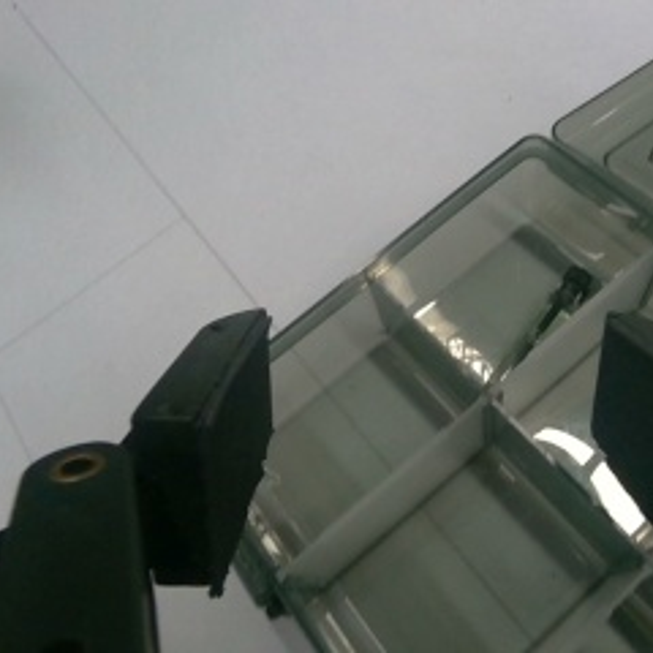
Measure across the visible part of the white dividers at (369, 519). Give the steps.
Actual size: about 6.1 cm
Opposite edges: (292, 588), (482, 421)
Size in pixels = sqrt((482 - 292)^2 + (588 - 421)^2) = 253 px
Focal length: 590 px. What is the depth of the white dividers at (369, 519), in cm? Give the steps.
Distance from the camera = focal length * actual size / size in pixels = 590 * 6.1 / 253 = 14.2 cm
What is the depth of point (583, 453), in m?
0.169
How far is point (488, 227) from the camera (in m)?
0.207
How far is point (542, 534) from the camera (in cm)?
16.2
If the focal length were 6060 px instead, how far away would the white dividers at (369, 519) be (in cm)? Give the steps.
Distance from the camera = focal length * actual size / size in pixels = 6060 * 6.1 / 253 = 146.1 cm
